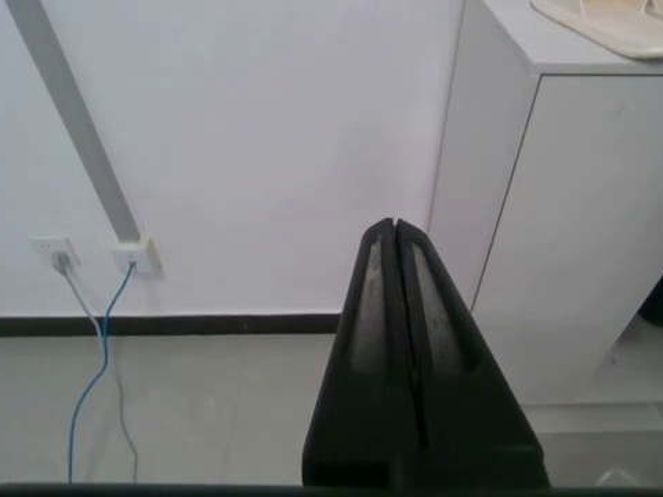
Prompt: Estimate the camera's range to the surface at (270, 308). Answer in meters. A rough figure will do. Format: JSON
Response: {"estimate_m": 0.86}

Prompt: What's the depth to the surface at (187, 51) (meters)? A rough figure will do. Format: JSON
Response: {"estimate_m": 0.55}

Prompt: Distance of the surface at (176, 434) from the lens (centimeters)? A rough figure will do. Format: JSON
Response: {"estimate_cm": 78}

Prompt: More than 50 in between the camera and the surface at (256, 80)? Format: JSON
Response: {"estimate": false}

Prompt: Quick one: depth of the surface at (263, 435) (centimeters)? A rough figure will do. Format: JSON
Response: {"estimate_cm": 78}

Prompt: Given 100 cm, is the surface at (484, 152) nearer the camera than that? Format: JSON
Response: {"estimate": true}

